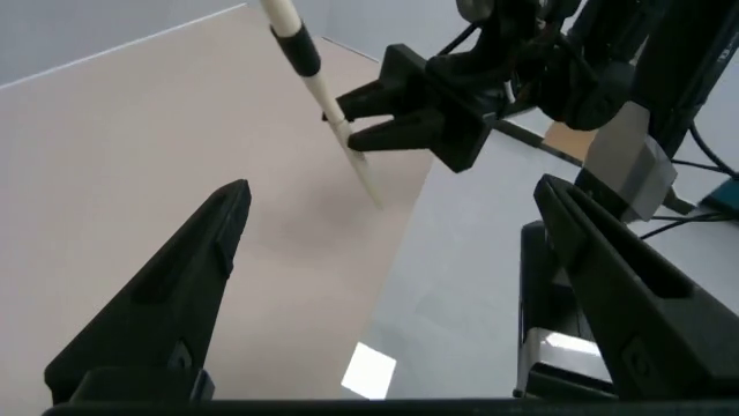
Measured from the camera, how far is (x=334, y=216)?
571mm

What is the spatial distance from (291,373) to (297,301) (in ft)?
0.285

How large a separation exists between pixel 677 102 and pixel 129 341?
0.431m

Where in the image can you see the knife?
[327, 103]

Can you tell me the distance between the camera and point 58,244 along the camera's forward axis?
43.4 centimetres

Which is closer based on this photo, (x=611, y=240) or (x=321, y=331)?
(x=611, y=240)

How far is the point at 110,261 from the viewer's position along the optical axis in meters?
0.430

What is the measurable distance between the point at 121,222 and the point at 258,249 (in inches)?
6.80

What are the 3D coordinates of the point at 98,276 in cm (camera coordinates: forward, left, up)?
(41.4, 29.5, -7.3)

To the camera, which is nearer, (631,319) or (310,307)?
(631,319)

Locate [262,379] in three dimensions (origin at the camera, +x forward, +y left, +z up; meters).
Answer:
(0.369, 0.103, -0.165)

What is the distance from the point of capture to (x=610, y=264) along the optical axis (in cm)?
9.2

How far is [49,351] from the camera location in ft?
1.139

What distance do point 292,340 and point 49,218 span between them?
1.100ft

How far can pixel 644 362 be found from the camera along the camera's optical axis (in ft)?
0.262

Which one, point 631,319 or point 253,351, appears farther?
point 253,351

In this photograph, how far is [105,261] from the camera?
1.408ft

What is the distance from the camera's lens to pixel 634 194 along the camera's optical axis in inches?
15.27
